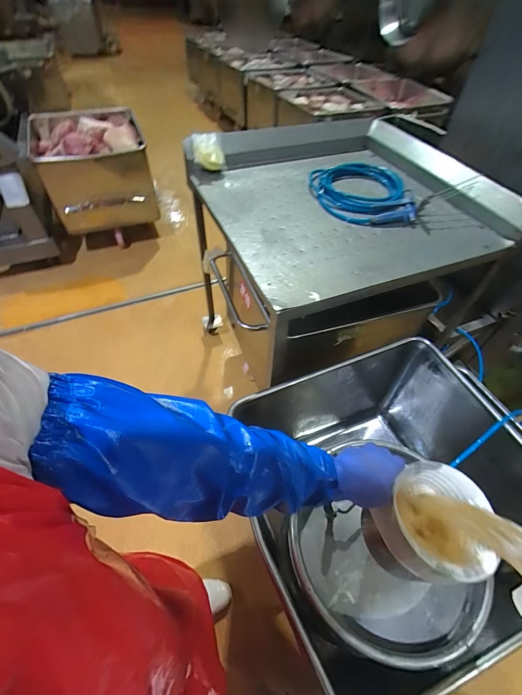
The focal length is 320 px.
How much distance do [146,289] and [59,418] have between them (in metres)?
1.969

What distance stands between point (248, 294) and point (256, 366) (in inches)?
21.04

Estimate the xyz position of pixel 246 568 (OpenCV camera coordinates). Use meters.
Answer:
(-0.053, 0.802, 1.178)

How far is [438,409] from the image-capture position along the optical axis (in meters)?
1.059

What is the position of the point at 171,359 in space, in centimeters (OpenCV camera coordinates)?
(-51.3, 6.9, 185.5)

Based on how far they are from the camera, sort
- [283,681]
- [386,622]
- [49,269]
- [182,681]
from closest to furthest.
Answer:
[182,681] < [386,622] < [283,681] < [49,269]

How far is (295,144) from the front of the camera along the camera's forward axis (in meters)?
1.259

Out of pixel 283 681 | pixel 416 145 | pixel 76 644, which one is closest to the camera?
pixel 76 644

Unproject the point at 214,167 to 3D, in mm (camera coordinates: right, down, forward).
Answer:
(-172, -661, 1190)

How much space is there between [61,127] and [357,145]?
1.754m

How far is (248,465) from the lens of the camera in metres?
0.377

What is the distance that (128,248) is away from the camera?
238.5 centimetres

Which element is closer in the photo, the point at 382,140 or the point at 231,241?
the point at 231,241

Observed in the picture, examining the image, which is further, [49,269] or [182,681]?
[49,269]

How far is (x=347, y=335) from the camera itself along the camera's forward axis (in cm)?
110.2

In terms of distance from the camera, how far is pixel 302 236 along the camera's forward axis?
99.0 cm

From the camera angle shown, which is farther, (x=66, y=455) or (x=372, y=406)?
(x=372, y=406)

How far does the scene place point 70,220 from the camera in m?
1.982

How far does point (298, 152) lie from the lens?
4.198ft

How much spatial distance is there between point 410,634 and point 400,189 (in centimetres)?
123.7

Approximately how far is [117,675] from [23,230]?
233.3cm

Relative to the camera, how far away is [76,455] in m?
0.248

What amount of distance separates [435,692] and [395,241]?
994mm
